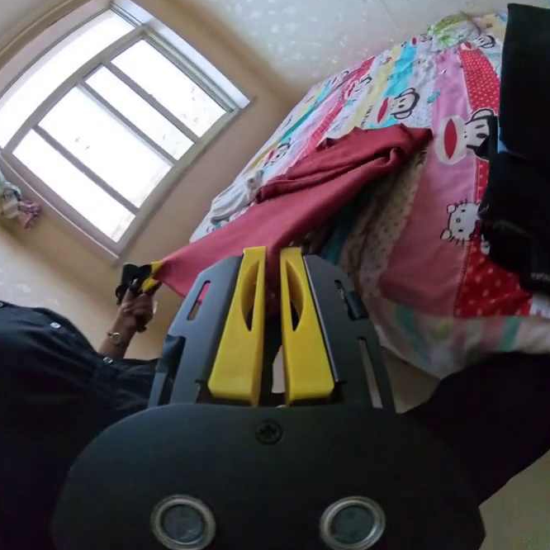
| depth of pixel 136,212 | 1.675 m |
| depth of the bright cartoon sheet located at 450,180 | 0.334 m |
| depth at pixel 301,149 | 0.960 m |
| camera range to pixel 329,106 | 1.049 m |
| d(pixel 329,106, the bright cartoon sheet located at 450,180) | 1.038 m |
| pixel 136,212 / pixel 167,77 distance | 1.348 m |
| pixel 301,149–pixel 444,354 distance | 0.978 m |
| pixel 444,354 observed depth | 0.292 m |
